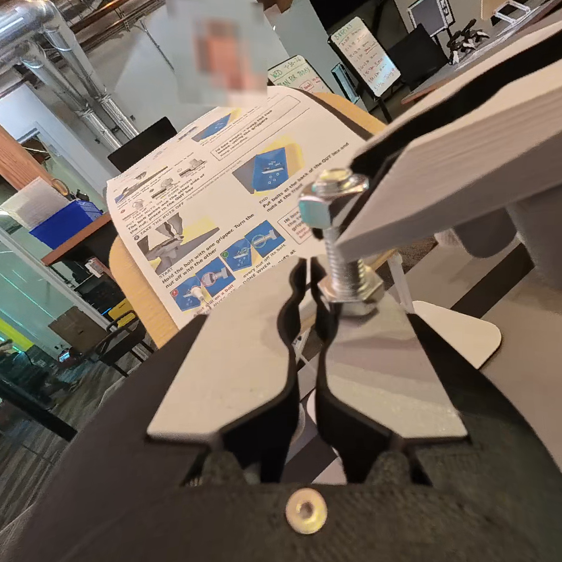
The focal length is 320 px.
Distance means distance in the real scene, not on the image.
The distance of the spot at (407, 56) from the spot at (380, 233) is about 338.6 cm.
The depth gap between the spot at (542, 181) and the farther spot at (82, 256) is 144.3 cm.
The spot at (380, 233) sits 6.7 cm from the camera.
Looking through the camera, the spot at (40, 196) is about 131.5 cm away.
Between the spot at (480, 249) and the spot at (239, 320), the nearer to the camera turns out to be the spot at (239, 320).
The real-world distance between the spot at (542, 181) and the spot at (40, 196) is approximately 159.7 cm.
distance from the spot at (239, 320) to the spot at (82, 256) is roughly 164.1 cm
